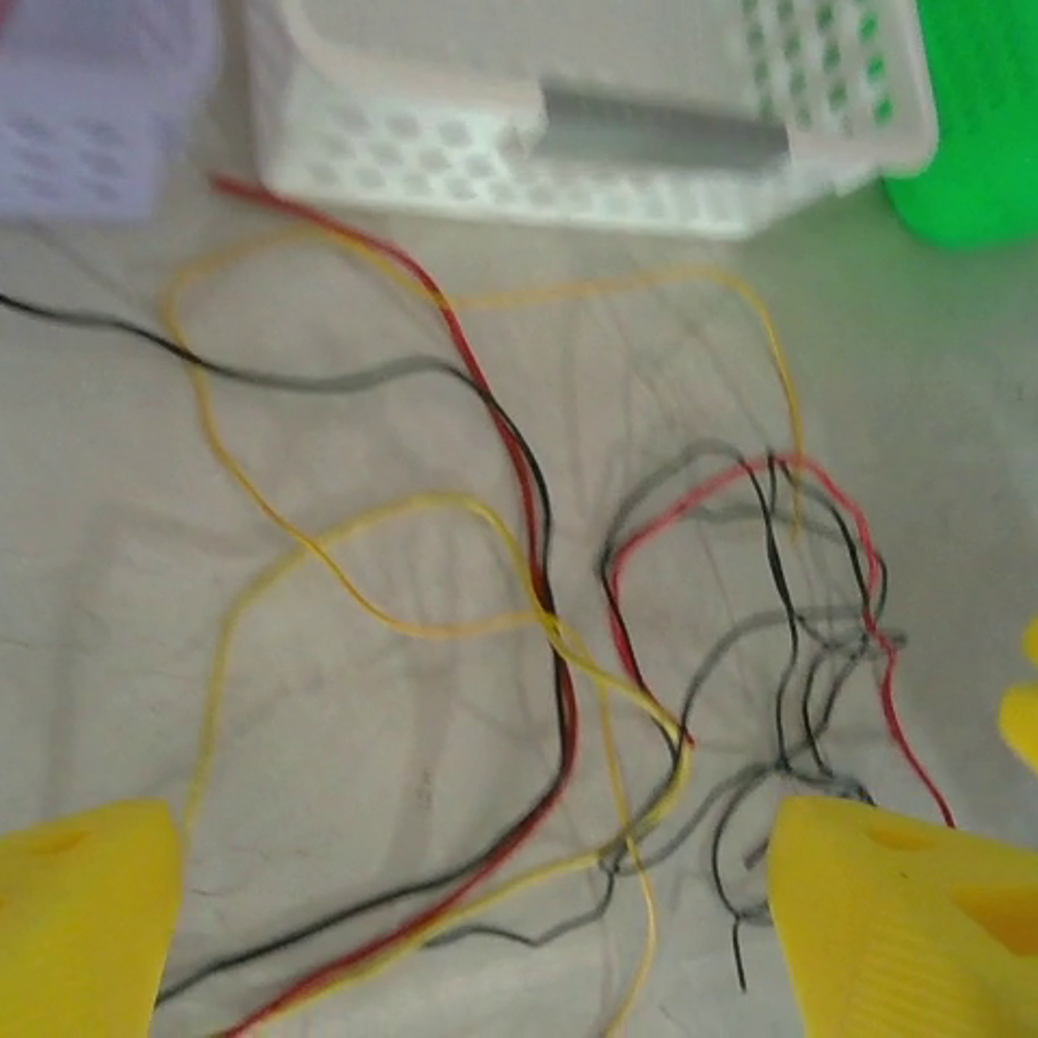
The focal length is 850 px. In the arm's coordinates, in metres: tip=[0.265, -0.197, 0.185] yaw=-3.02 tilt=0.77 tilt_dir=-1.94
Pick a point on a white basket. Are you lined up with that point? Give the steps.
White basket: at (388, 102)
Spot straight below the gripper: (231, 756)
Error right in the picture ≈ 0.017 m
Error up in the picture ≈ 0.153 m
Picture right, in the arm's axes = (cos(yaw), sin(yaw)) = (cos(-3.02), sin(-3.02)) = (-0.993, -0.121)
Picture up, in the arm's axes = (-sin(yaw), cos(yaw)) = (0.121, -0.993)
Move = error right × picture right + error up × picture up = 0.017 × (-0.993, -0.121) + 0.153 × (0.121, -0.993) = (0.002, -0.154) m
Target = tip + move = (0.265, -0.197) + (0.002, -0.154) = (0.267, -0.351) m
Length of the move = √(0.002² + (-0.154)²) = 0.154 m
Lined up (within 0.02 m)? 0.154 ≥ 0.02, so no
